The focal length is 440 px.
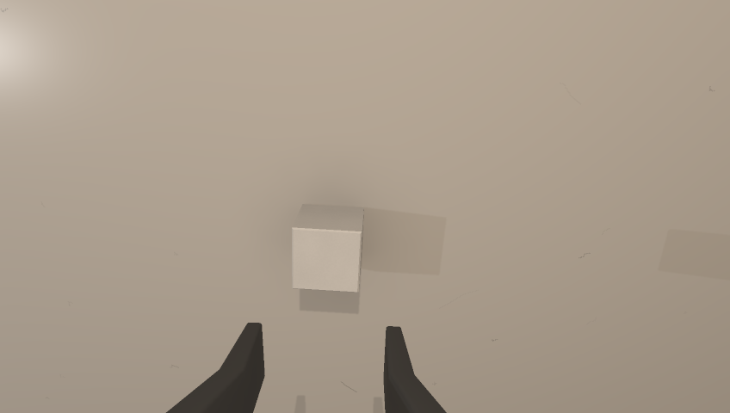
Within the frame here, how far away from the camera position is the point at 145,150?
0.235 m

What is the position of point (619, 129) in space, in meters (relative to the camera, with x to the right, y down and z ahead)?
(0.130, -0.039, 0.224)

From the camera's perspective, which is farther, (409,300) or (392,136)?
(409,300)

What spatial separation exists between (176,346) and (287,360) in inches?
2.78

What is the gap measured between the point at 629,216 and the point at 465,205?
0.296 feet

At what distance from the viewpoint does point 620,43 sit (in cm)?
20.9

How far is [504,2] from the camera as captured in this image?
0.671ft

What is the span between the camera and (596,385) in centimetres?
28.1

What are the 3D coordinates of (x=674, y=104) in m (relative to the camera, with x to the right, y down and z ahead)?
(0.154, -0.051, 0.219)

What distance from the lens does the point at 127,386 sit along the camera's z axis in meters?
0.292

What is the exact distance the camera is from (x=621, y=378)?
27.9 centimetres

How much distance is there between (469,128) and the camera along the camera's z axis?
8.88 inches

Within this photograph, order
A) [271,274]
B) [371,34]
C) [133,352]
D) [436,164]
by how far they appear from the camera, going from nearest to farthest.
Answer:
[371,34] → [436,164] → [271,274] → [133,352]

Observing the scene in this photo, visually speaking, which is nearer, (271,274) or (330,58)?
(330,58)

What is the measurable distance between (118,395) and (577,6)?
357mm

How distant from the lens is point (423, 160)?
23.2 cm

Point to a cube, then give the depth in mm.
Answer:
(327, 248), 214 mm

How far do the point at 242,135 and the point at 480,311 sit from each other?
0.560 ft
